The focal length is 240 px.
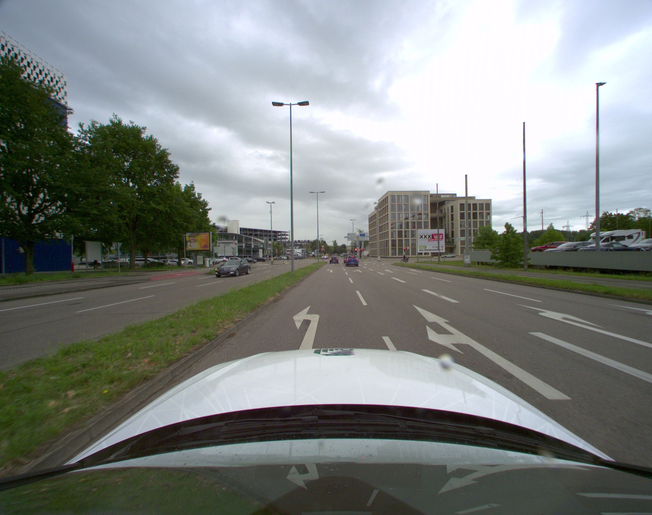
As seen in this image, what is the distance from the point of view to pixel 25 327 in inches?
218

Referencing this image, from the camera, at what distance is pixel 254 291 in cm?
923

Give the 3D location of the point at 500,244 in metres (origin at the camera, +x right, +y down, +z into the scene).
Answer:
(15.57, -1.06, 22.39)

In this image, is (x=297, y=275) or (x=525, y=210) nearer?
(x=297, y=275)

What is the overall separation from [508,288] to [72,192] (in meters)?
31.4

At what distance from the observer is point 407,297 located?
8.70 m

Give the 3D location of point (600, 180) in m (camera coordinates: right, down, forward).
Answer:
(20.96, -5.78, 18.93)

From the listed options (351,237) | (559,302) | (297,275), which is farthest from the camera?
(351,237)

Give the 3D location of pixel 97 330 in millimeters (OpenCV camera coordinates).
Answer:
(-4746, 1493, 4972)

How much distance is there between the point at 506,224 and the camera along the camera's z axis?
71.8ft

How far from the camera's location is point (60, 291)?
1337 cm

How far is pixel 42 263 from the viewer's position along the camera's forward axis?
109 feet

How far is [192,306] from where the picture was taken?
249 inches

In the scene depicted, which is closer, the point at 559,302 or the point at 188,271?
the point at 559,302

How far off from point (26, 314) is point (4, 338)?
364 centimetres

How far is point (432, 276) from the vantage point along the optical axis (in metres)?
17.1

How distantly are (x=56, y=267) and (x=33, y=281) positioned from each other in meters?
26.2

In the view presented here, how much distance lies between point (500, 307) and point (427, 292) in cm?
291

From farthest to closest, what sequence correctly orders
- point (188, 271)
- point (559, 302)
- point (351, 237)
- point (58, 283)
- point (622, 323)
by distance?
1. point (351, 237)
2. point (188, 271)
3. point (58, 283)
4. point (559, 302)
5. point (622, 323)

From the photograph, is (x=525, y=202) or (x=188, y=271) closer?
(x=525, y=202)

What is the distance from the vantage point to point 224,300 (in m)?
7.13

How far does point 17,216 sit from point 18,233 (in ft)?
5.37

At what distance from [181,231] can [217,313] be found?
3712 cm
